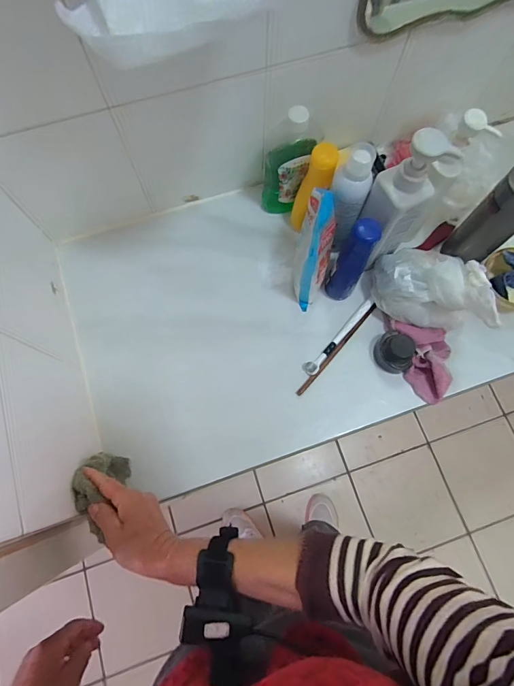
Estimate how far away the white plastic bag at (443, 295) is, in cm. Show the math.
Edge pixels: (371, 281), (496, 300)
Actual span ≈ 18.3 cm
Span in the image = √((496 − 371)² + (300 − 281)²) = 126 px
Focal length ≈ 380 px
Distance = focal length × actual span ÷ span in the image = 380 × 18.3 ÷ 126 = 55.2 cm
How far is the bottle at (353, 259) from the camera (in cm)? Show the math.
Edge pixels: (373, 219), (332, 299)
Actual span ≈ 13.2 cm
Span in the image = √((373 − 332)² + (299 − 219)²) = 90 px
Distance = focal length × actual span ÷ span in the image = 380 × 13.2 ÷ 90 = 55.7 cm
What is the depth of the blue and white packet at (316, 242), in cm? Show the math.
Edge pixels: (324, 189), (302, 311)
Actual span ≈ 18.3 cm
Span in the image = √((324 − 302)² + (311 − 189)²) = 124 px
Distance = focal length × actual span ÷ span in the image = 380 × 18.3 ÷ 124 = 56.1 cm
